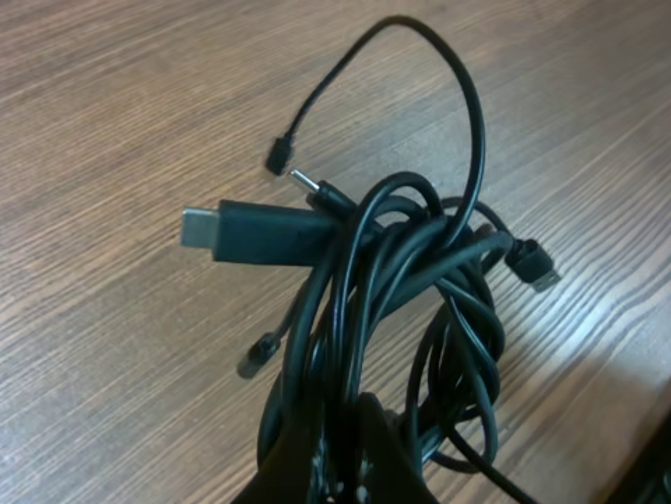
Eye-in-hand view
In camera coordinates, the point at x=13, y=150 has a depth of 23.6 cm.
The estimated depth of the point at x=62, y=419 from the camera is 23.2 cm.
The point at x=259, y=114 lies at roughly 28.6 cm from the camera.
Relative to the camera, the point at x=566, y=198 sits at a depth of 37.5 cm.
The image puts the point at x=45, y=192 at a depth of 24.0 cm.
In the real scene, the point at x=13, y=150 and the point at x=580, y=77 are separated by 42.9 cm, point to point.
